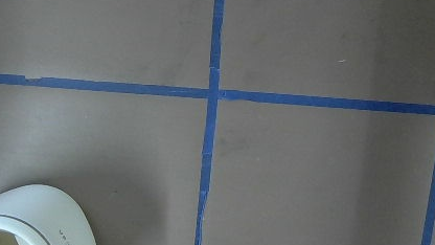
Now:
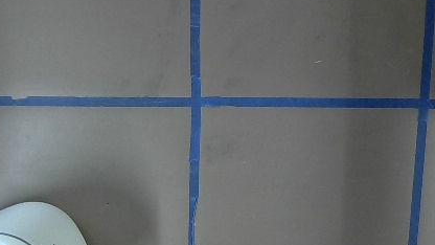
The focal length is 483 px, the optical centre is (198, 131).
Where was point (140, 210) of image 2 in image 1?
[149, 201]
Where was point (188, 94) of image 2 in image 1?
[206, 86]
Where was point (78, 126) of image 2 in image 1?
[91, 110]
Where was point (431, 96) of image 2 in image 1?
out of view
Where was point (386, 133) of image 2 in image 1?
[406, 139]
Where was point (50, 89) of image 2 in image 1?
[65, 71]
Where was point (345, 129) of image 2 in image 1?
[364, 132]
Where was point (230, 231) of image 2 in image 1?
[239, 228]
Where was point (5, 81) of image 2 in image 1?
[20, 59]
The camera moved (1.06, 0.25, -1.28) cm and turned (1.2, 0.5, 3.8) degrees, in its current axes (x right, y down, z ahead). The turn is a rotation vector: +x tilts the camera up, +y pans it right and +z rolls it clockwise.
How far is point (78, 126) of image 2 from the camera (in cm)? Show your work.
Match in image 1: (91, 110)
Lens distortion: small
Corrected for the turn = (91, 110) rotated by (-1.2, -0.5, -3.8) degrees = (86, 127)
Shift in x = 86 - 78 = 8 px, too small to triangulate
Depth ≈ 50.3 cm
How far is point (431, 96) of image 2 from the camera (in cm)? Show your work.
Match in image 1: out of view, so can't triangulate
Depth ≈ 49.8 cm
